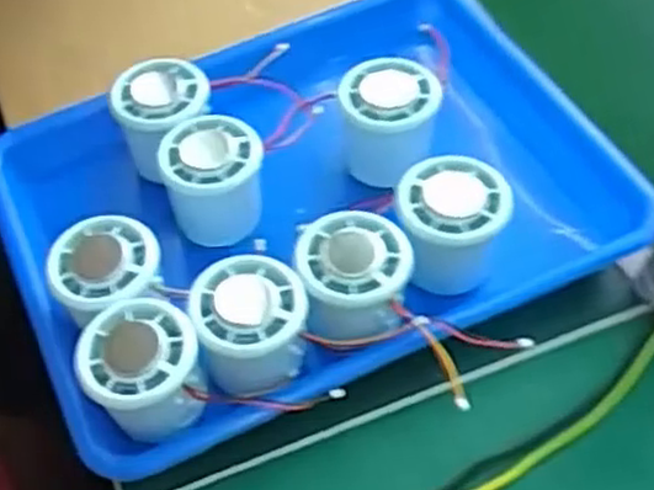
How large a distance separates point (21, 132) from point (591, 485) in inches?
14.76

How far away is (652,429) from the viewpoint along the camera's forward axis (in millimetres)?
456

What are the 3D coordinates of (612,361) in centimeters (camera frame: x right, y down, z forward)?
(14.8, 6.1, 47.8)

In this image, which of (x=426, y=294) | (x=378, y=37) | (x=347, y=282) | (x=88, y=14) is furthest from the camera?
(x=88, y=14)

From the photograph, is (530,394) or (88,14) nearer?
(530,394)

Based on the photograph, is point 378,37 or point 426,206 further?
point 378,37

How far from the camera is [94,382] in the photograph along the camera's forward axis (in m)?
0.41

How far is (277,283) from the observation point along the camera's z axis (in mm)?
438

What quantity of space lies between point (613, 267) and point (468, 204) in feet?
0.32

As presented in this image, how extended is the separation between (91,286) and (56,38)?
410 mm

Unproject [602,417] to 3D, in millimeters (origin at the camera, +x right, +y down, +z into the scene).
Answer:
(138, 87, 460)

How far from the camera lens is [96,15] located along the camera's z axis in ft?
2.54

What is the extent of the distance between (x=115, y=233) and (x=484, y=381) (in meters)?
0.21

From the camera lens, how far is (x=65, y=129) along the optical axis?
54.1cm

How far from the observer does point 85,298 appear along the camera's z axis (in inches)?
17.00

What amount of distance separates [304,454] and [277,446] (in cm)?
1.4

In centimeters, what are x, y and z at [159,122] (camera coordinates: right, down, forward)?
(-9.5, -6.9, 49.9)

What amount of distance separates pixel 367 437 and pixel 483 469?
2.32 inches

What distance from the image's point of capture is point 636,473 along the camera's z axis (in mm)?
443

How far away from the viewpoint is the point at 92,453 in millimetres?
414

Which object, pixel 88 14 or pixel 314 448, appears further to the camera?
pixel 88 14

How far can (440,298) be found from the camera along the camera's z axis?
49.0 centimetres

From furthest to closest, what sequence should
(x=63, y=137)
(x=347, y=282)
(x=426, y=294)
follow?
(x=63, y=137), (x=426, y=294), (x=347, y=282)
